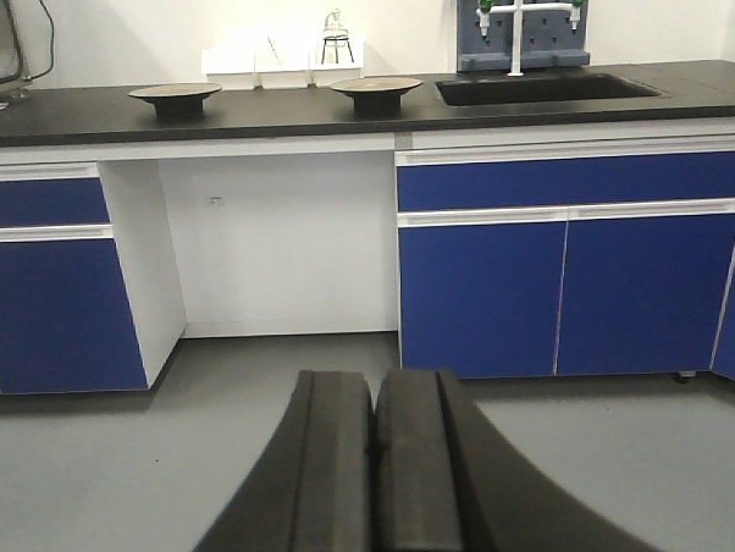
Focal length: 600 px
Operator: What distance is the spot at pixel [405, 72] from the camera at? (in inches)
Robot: 77.1 in from the camera.
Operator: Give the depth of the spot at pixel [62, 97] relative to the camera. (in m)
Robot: That's 1.820 m.
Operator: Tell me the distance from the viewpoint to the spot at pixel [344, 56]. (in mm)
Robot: 1822 mm.
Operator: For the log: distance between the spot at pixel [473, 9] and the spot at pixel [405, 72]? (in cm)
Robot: 28.0 cm
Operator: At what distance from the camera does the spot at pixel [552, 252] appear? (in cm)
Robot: It's 143.0 cm away.
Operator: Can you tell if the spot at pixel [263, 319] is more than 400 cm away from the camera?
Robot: no
